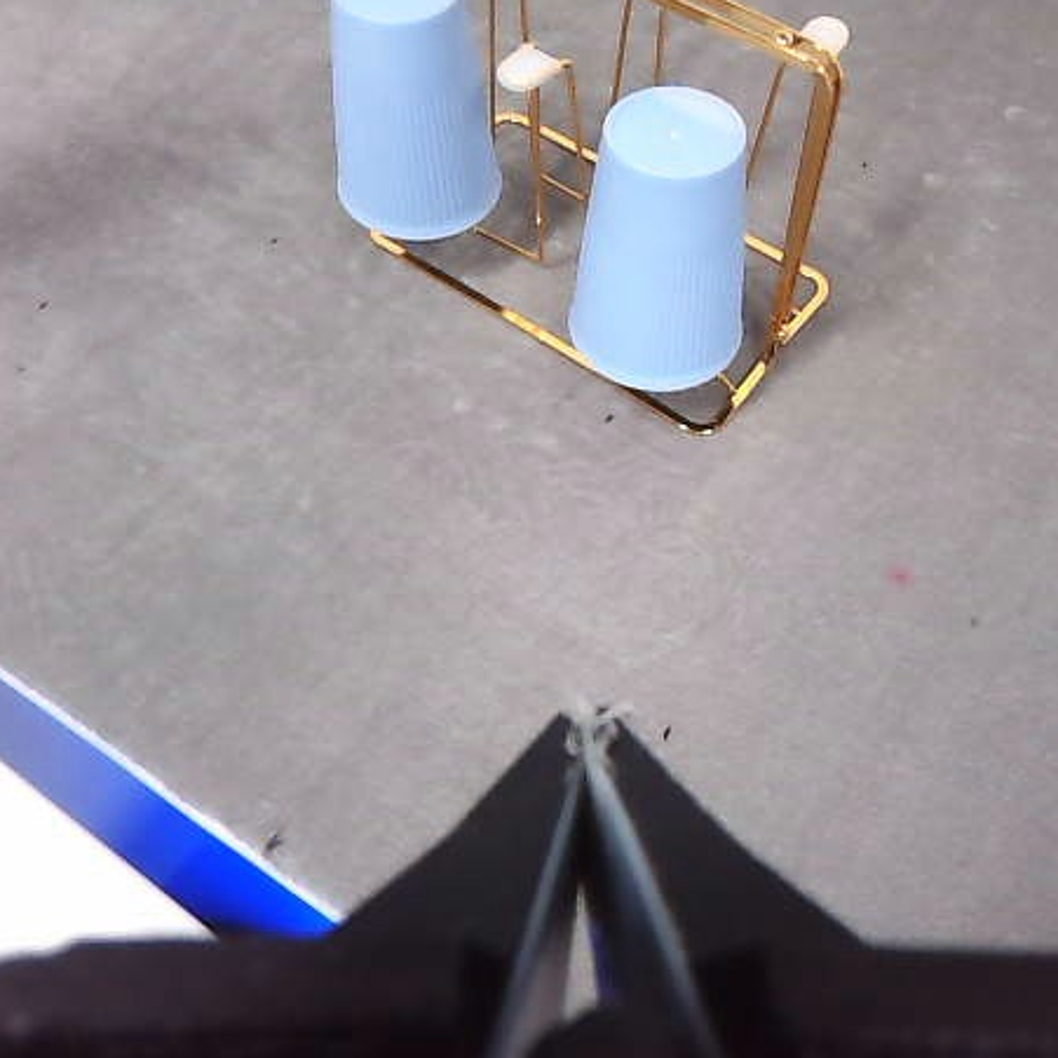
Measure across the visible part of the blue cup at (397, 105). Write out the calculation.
Real span ~ 6.6 cm
Endpoints: (336, 109), (486, 101)
Span in the image = sqrt((486 - 336)**2 + (109 - 101)**2) = 150 px
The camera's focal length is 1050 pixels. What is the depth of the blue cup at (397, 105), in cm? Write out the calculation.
Distance = focal length * real span / span in the image = 1050 * 6.6 / 150 = 46.2 cm
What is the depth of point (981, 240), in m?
0.584
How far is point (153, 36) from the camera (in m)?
0.653
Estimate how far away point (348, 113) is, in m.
0.470
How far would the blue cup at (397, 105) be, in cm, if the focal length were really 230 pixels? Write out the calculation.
Distance = focal length * real span / span in the image = 230 * 6.6 / 150 = 10.1 cm
